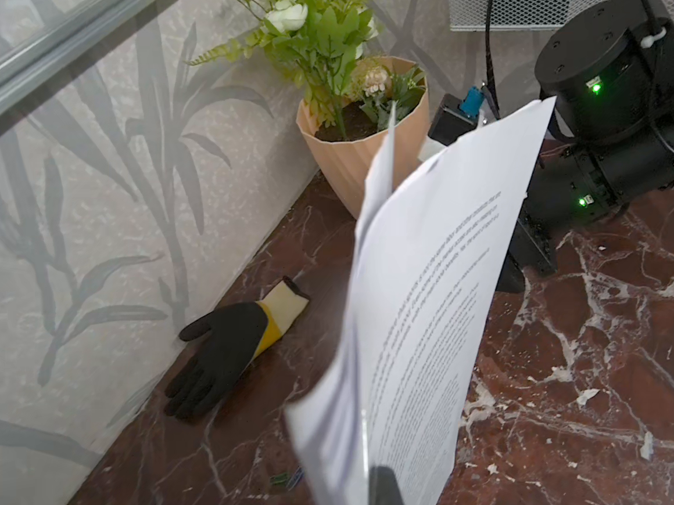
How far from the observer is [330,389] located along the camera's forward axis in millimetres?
76

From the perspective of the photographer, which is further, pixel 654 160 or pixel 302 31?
pixel 302 31

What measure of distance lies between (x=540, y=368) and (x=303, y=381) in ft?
1.02

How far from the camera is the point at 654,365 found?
0.41 m

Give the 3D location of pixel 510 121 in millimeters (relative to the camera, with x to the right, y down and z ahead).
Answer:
(54, -38, 118)

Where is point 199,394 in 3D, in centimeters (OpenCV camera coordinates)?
(-18.8, 18.6, 55.6)

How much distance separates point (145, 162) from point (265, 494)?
1.448 ft

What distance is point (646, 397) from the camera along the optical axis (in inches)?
15.60

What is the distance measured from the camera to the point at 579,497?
1.204ft

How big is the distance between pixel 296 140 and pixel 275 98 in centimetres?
8.5

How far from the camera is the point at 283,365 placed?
57.0 cm

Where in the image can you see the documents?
[440,295]

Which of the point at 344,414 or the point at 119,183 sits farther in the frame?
the point at 119,183

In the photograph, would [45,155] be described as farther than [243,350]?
No

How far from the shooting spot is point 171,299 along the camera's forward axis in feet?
2.12

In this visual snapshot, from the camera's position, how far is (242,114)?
67.9cm

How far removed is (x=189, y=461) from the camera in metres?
0.53

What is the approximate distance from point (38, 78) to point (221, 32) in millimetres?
266
